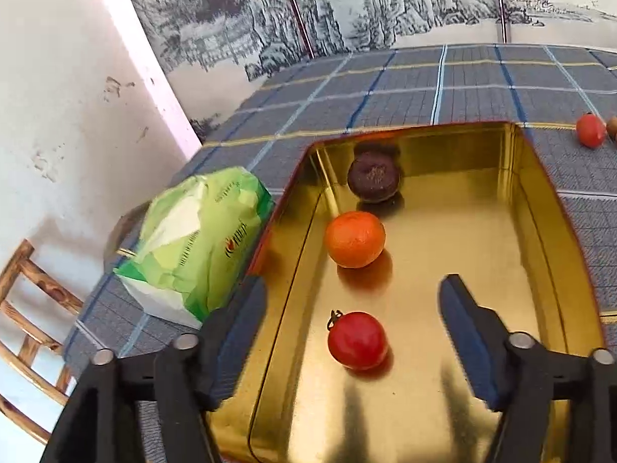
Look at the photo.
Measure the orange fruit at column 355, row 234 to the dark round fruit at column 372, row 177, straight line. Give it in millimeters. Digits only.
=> 65
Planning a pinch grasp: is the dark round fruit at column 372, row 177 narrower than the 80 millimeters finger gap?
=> yes
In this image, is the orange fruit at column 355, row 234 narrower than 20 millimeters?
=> no
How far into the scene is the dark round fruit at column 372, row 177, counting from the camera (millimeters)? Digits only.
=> 240
